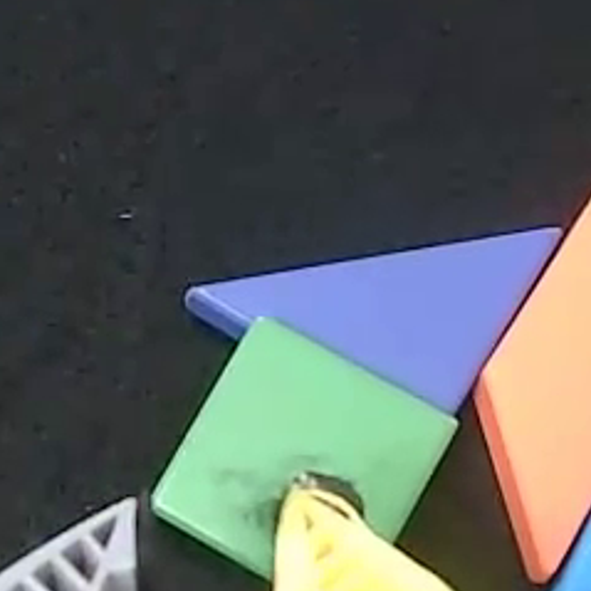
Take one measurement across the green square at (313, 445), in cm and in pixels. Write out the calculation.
Physical size: about 3.4 cm
Opposite edges: (245, 566), (359, 366)
Size in pixels = sqrt((359 - 245)^2 + (566 - 366)^2) = 230 px
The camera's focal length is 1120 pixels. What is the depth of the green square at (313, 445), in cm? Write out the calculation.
Depth = focal length * physical size / size in pixels = 1120 * 3.4 / 230 = 16.6 cm
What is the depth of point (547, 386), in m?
0.176
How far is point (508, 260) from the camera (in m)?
0.186
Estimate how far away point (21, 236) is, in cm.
19.1
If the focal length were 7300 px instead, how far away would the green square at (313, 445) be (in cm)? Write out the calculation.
Depth = focal length * physical size / size in pixels = 7300 * 3.4 / 230 = 107.9 cm
